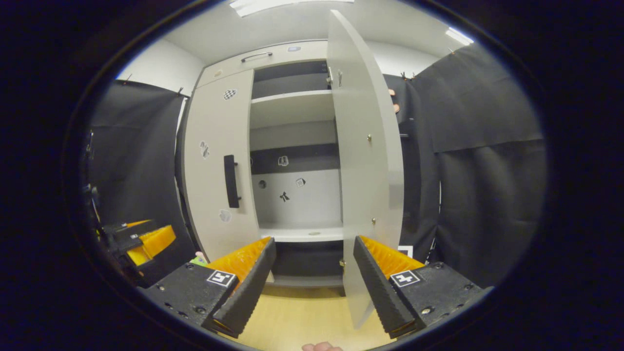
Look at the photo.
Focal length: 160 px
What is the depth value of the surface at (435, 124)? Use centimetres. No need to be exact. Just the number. 74
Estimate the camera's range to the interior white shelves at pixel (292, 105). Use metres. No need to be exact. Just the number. 0.43
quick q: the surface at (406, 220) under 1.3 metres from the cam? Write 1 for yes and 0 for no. 1
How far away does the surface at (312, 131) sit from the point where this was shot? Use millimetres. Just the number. 624
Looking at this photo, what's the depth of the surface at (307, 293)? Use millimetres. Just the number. 546
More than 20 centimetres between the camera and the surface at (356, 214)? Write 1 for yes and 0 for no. 1
